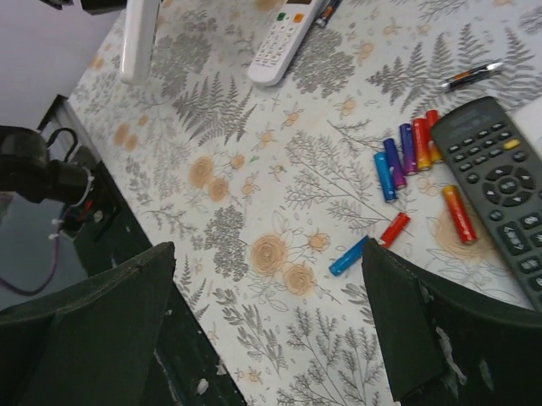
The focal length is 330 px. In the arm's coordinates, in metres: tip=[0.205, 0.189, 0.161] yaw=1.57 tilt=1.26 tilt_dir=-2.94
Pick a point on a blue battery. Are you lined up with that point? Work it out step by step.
Blue battery: at (349, 256)
Where the gripper would land if lowered straight down: (368, 280)
Gap right in the image ~ -0.011 m
Gap up in the image ~ 0.020 m
Image right, in the arm's axes = (cos(yaw), sin(yaw)) = (cos(1.57), sin(1.57)) = (0.001, 1.000)
Image up, in the arm's axes = (-sin(yaw), cos(yaw)) = (-1.000, 0.001)
Move = gap right * image right + gap up * image up = -0.011 * (0.001, 1.000) + 0.020 * (-1.000, 0.001) = (-0.020, -0.011) m
Goal = tip + move = (0.205, 0.189) + (-0.020, -0.011) = (0.185, 0.178) m
Length of the move = sqrt((-0.020)**2 + (-0.011)**2) = 0.023 m
Lined up (within 0.02 m)? 0.023 >= 0.02, so no
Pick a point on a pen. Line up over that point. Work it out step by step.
Pen: at (472, 75)
Where the gripper would land if lowered straight down: (368, 280)
Gap right in the image ~ 0.099 m
Gap up in the image ~ 0.147 m
Image right, in the arm's axes = (cos(yaw), sin(yaw)) = (cos(1.57), sin(1.57)) = (0.001, 1.000)
Image up, in the arm's axes = (-sin(yaw), cos(yaw)) = (-1.000, 0.001)
Move = gap right * image right + gap up * image up = 0.099 * (0.001, 1.000) + 0.147 * (-1.000, 0.001) = (-0.147, 0.099) m
Goal = tip + move = (0.205, 0.189) + (-0.147, 0.099) = (0.058, 0.288) m
Length of the move = sqrt((-0.147)**2 + 0.099**2) = 0.177 m
Already lined up (within 0.02 m)? 0.177 >= 0.02, so no
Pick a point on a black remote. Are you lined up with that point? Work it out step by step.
Black remote: at (504, 181)
Where the gripper would land if lowered straight down: (368, 280)
Gap right in the image ~ 0.102 m
Gap up in the image ~ 0.054 m
Image right, in the arm's axes = (cos(yaw), sin(yaw)) = (cos(1.57), sin(1.57)) = (0.001, 1.000)
Image up, in the arm's axes = (-sin(yaw), cos(yaw)) = (-1.000, 0.001)
Move = gap right * image right + gap up * image up = 0.102 * (0.001, 1.000) + 0.054 * (-1.000, 0.001) = (-0.054, 0.102) m
Goal = tip + move = (0.205, 0.189) + (-0.054, 0.102) = (0.151, 0.291) m
Length of the move = sqrt((-0.054)**2 + 0.102**2) = 0.115 m
Lined up (within 0.02 m)? 0.115 >= 0.02, so no
